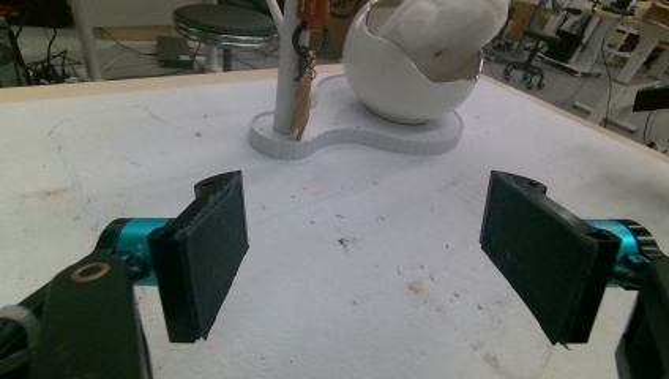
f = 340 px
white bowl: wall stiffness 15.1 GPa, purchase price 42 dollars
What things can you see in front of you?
A keychain on a white stand, a white bowl with a jagged rim, a fluffy white object, a table, a stool and office chairs
Tell me the distance from the viewpoint to the spot near (x=286, y=71).
about 0.257 m
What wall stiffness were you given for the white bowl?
15.1 GPa
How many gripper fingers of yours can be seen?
You have two gripper fingers in view.
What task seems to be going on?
Possibly reaching for the keychain hanging on the white stand
